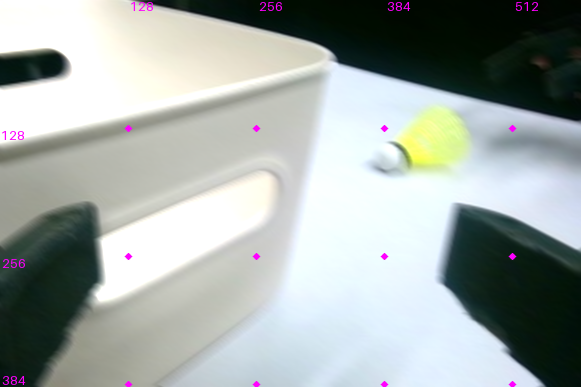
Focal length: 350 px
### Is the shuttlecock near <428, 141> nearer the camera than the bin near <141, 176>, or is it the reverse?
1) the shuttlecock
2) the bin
2) the bin

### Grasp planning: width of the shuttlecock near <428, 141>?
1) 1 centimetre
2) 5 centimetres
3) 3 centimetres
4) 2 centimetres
2) 5 centimetres

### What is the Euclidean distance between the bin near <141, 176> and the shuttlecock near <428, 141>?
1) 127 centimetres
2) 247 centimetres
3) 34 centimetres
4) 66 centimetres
3) 34 centimetres

